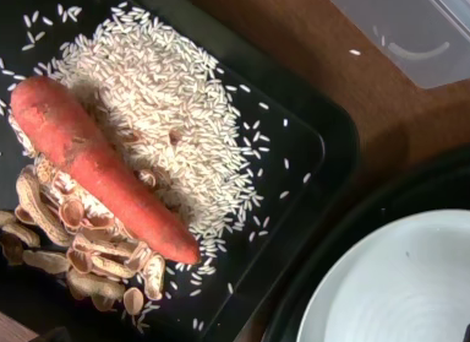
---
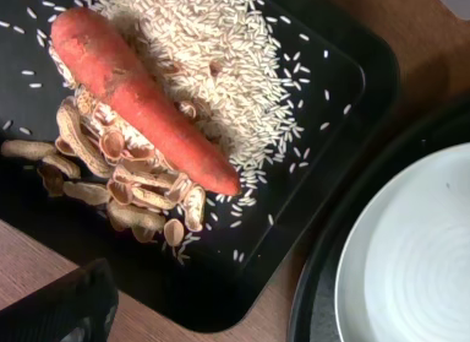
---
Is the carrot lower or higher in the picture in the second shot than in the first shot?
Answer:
higher
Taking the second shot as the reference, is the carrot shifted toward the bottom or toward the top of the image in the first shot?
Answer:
toward the bottom
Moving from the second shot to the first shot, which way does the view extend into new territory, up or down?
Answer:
up
